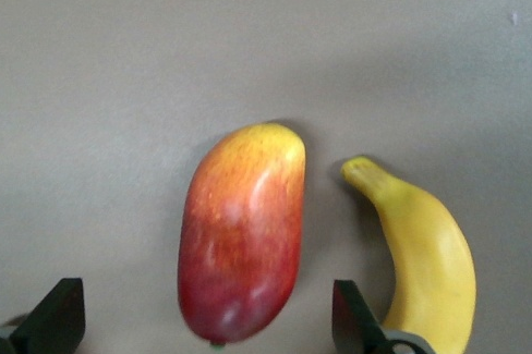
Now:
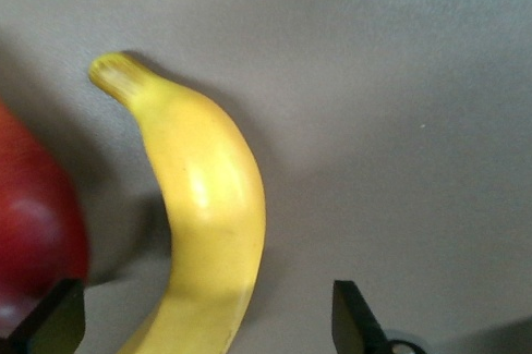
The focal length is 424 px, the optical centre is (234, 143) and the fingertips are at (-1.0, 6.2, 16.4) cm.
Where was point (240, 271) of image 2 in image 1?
[462, 324]
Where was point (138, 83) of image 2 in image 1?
[383, 181]
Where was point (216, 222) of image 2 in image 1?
[448, 286]
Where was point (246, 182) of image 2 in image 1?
[469, 258]
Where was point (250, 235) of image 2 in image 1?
[470, 298]
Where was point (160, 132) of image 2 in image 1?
[403, 217]
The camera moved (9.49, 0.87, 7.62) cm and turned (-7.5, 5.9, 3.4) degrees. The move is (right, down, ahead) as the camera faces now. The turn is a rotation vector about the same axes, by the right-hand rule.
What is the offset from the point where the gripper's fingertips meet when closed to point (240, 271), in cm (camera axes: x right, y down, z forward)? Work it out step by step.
In image 1: (462, 324)
Lens distortion: small
Corrected for the turn = (462, 324) rotated by (7.5, -5.9, -3.4) degrees = (408, 244)
Disparity in x = 408 - 240 = 168 px
Pixels from centre = 408 - 234 = 174 px
Depth = (focal length * move right - pixels from centre * move ahead) / disparity = (424 * 9.49 - 174 * 7.62) / 168 = (4023.76 - 1325.88) / 168 = 2697.88 / 168 = 16.1 cm
Right of the camera = (x - centre x) * depth / focal length = (240 - 234) * 16.1 / 424 = 0.2 cm
Down from the camera = (y - centre y) * depth / focal length = (271 - 143) * 16.1 / 424 = 4.9 cm
From the fingertips = (right, down, depth) - fingertips = (0.2, 4.9, 16.1) - (-1.0, 6.2, 16.4) = (1.2, -1.3, -0.3) cm
Between the fingers? maybe
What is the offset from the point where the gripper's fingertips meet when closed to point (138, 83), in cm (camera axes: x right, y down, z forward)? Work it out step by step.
In image 1: (383, 181)
Lens distortion: small
Corrected for the turn = (383, 181) rotated by (7.5, -5.9, -3.4) degrees = (336, 118)
Disparity in x = 336 - 138 = 198 px
Pixels from centre = 336 - 234 = 102 px
Depth = (focal length * move right - pixels from centre * move ahead) / disparity = (424 * 9.49 - 102 * 7.62) / 198 = (4023.76 - 777.24) / 198 = 3246.52 / 198 = 16.4 cm
Right of the camera = (x - centre x) * depth / focal length = (138 - 234) * 16.4 / 424 = -3.7 cm
Down from the camera = (y - centre y) * depth / focal length = (83 - 143) * 16.4 / 424 = -2.3 cm
From the fingertips = (right, down, depth) - fingertips = (-3.7, -2.3, 16.4) - (-1.0, 6.2, 16.4) = (-2.7, -8.5, 0.0) cm
Between the fingers? no
